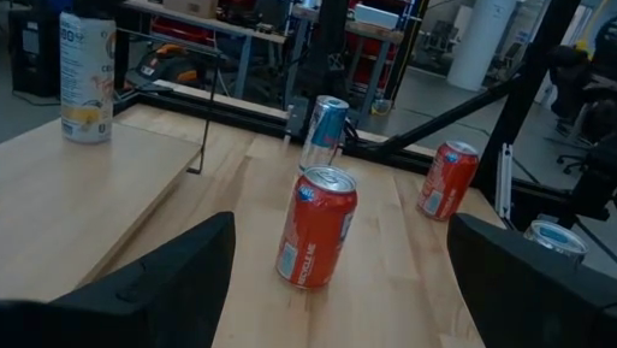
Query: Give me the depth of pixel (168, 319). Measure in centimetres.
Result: 6.6 cm
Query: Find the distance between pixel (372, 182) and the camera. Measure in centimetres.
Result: 71.2 cm
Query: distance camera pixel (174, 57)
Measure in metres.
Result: 2.713 m
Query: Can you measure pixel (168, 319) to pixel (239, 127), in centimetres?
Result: 75.4 cm
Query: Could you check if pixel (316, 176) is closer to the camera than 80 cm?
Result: Yes
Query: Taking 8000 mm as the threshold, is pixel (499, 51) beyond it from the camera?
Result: No
